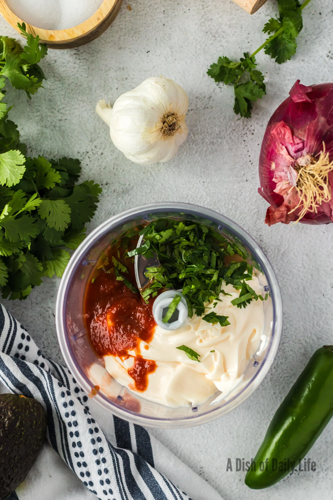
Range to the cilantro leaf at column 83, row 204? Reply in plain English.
The distance between the camera and the cilantro leaf at column 83, row 204 comes out to 366 millimeters.

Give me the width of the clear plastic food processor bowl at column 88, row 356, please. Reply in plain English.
The real width of the clear plastic food processor bowl at column 88, row 356 is roughly 131 millimeters.

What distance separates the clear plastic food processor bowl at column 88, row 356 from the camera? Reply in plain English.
Seen from the camera, the clear plastic food processor bowl at column 88, row 356 lies at a depth of 358 millimeters.

